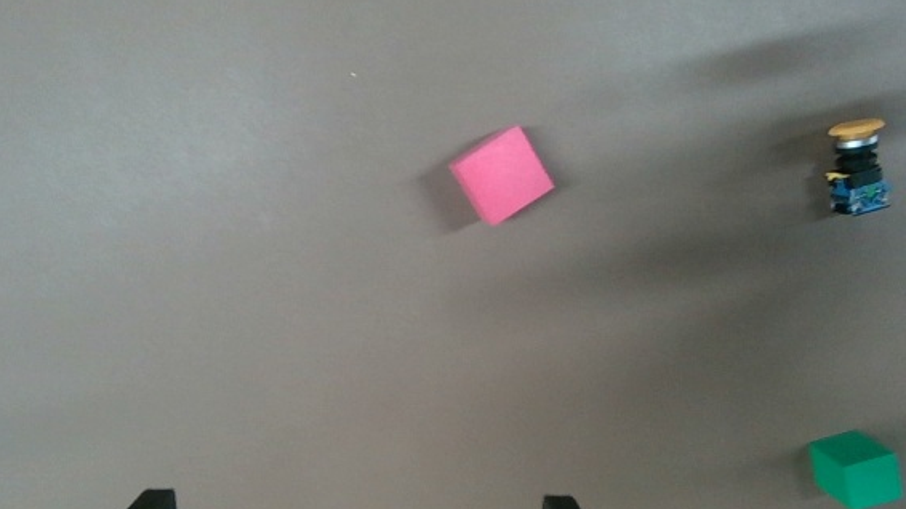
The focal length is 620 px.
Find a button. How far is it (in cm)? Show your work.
Position in the image: (857, 168)
Edge pixels: (852, 120), (859, 215)
Size in pixels = √((859 − 852)² + (215 − 120)²) = 95 px
Physical size ≈ 8.4 cm
Distance = focal length × physical size ÷ size in pixels = 620 × 8.4 ÷ 95 = 54.8 cm
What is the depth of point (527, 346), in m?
0.597
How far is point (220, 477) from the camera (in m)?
0.622
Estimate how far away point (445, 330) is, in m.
0.592
